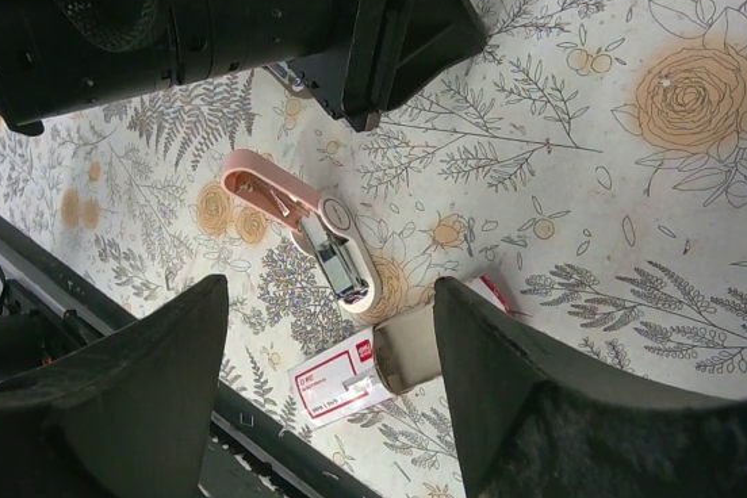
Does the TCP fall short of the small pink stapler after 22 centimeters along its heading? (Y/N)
N
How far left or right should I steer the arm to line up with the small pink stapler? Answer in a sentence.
That's 0.7 centimeters left.
